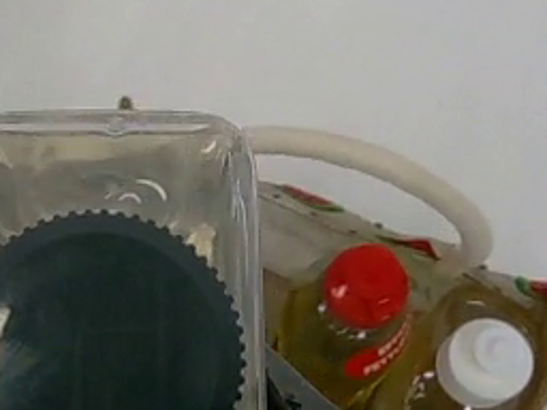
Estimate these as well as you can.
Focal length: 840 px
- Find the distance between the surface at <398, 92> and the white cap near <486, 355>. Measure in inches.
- 11.3 inches
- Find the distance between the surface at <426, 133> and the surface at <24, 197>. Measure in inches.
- 18.5 inches
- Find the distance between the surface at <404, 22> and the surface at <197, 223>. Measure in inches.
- 19.9 inches
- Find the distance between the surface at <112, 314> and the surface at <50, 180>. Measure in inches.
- 1.1 inches
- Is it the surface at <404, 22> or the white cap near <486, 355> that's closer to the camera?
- the white cap near <486, 355>
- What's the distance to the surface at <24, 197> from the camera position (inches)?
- 4.4 inches
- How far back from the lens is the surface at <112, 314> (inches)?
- 3.7 inches
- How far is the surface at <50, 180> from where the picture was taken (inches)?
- 4.4 inches
